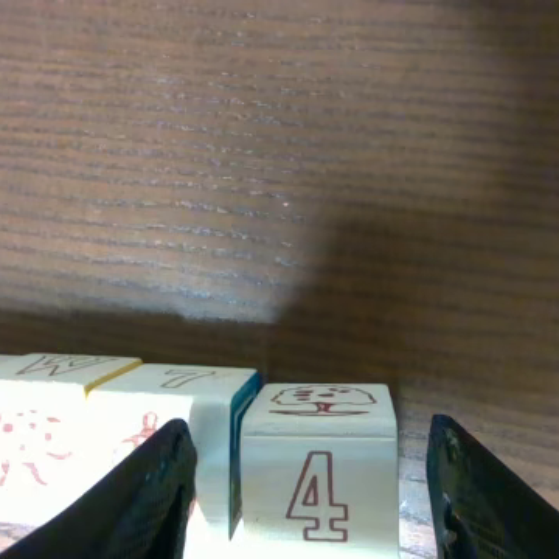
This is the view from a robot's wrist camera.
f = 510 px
(1) What lateral and vertical jog brings the TCP onto the line toward the block at (317, 435)? I need it in inches.
Solution: right by 0.1 inches, up by 0.2 inches
